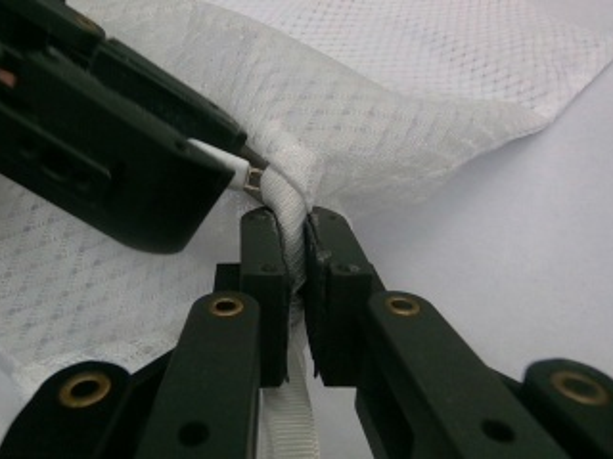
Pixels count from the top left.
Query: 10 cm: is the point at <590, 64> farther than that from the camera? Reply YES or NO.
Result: YES
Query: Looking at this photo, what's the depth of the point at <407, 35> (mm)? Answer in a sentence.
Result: From the viewpoint of this photo, the point at <407, 35> is 254 mm away.
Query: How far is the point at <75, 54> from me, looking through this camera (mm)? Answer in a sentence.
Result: Measured from the camera, the point at <75, 54> is 96 mm away.
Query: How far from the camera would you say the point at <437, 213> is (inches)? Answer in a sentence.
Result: In camera coordinates, the point at <437, 213> has a depth of 6.8 in.
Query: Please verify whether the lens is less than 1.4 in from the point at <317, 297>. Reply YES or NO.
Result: NO
